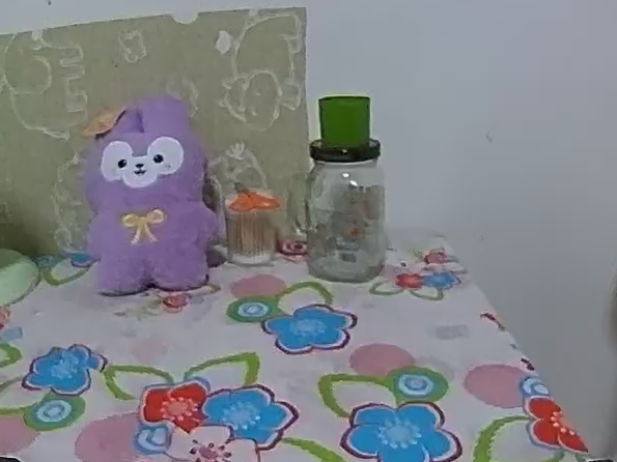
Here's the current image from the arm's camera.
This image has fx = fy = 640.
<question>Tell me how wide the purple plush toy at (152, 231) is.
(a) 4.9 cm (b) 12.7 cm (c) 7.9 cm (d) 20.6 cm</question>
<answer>b</answer>
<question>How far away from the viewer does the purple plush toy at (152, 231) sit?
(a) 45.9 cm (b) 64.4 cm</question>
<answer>b</answer>
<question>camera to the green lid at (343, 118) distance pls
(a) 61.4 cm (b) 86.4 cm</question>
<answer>a</answer>
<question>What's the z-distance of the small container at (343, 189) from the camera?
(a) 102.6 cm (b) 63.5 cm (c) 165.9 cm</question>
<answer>b</answer>
